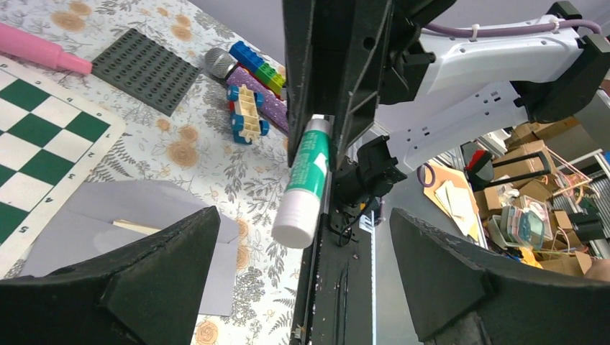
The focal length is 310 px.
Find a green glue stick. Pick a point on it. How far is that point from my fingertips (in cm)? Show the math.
Where the fingertips would meet: at (301, 214), depth ≈ 14.9 cm
Green glue stick: at (295, 226), depth ≈ 13.7 cm
Forward = object depth - fingertip depth = 13.7 - 14.9 = -1.2 cm
Right of the fingertips ≈ -0.3 cm
Down from the fingertips ≈ 0.4 cm
Straight-line distance = sqrt(forward^2 + right^2 + down^2) = sqrt((-1.2)^2 + (-0.3)^2 + 0.4^2) = 1.3 cm
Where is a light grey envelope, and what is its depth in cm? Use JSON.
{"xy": [79, 236], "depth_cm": 33.9}
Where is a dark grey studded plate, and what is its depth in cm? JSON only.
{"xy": [136, 65], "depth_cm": 48.9}
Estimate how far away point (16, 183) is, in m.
0.329
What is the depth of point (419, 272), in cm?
11.1
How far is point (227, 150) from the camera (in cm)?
52.0
